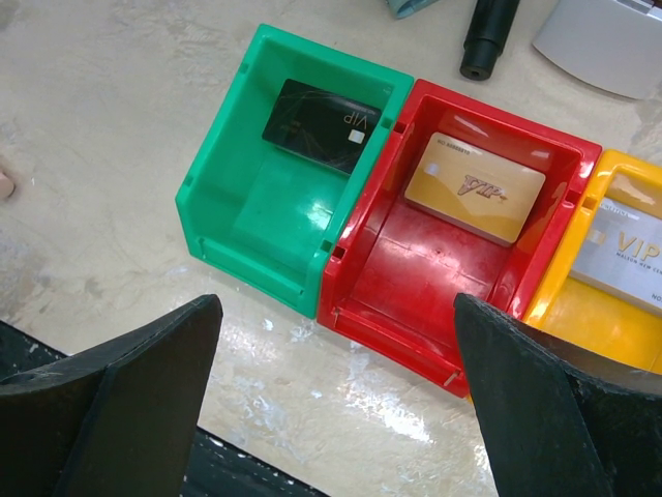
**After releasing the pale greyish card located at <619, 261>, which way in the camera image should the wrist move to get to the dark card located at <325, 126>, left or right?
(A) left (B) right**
A

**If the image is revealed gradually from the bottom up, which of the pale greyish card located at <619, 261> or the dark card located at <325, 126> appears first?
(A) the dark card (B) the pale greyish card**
B

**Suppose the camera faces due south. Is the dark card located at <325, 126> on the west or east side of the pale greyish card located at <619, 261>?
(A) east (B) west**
A

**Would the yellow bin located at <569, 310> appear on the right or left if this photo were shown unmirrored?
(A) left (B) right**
B

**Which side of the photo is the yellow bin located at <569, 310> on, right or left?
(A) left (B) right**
B

